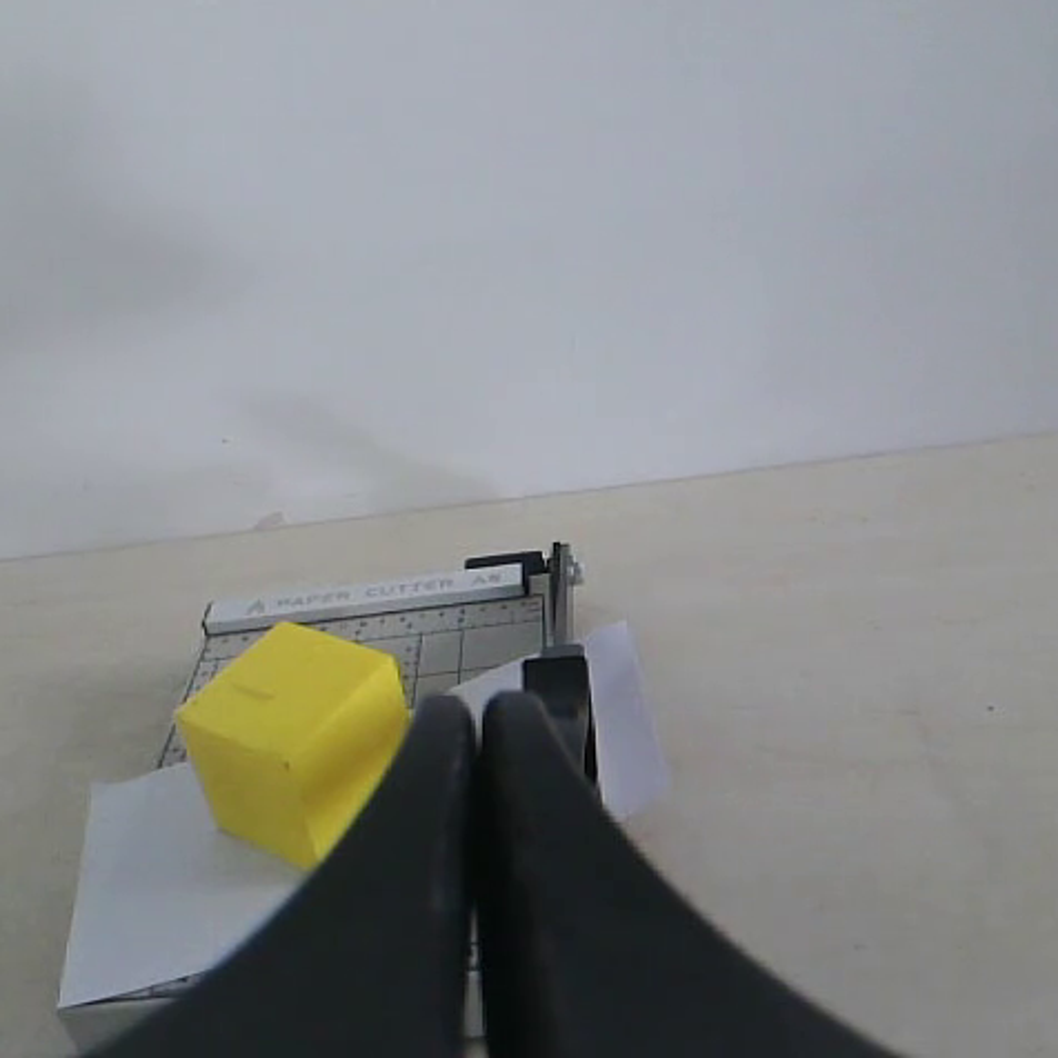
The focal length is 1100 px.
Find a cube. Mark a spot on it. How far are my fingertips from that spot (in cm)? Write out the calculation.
Where the fingertips would meet: at (478, 775), depth ≈ 12.1 cm
Cube: at (294, 734), depth ≈ 39.5 cm
Forward = object depth − fingertip depth = 39.5 − 12.1 = 27.4 cm
Right of the fingertips ≈ -6.6 cm
Down from the fingertips ≈ 6.3 cm
Distance = √(forward² + right² + down²) = √(27.4² + (-6.6)² + 6.3²) = 28.9 cm
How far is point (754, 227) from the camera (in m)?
0.593
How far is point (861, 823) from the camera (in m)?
0.437
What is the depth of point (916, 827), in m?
0.432
